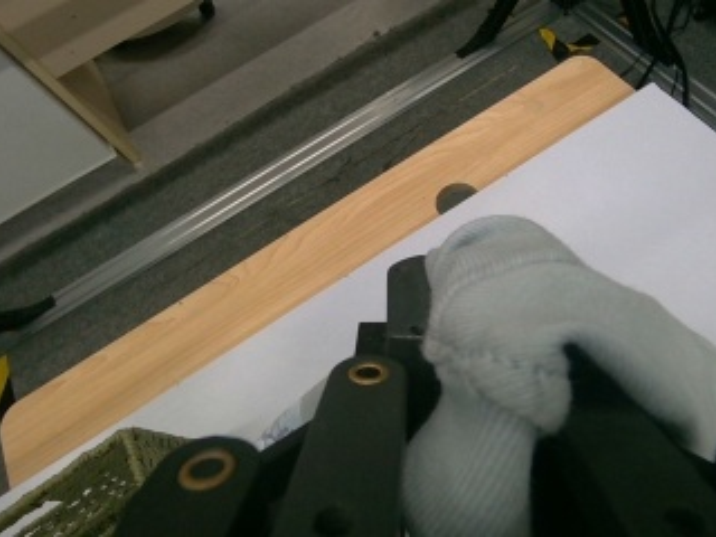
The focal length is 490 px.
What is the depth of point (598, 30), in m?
1.381
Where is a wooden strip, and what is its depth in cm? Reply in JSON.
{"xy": [198, 330], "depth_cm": 52.5}
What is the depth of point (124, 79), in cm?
156.2
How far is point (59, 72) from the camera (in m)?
1.146
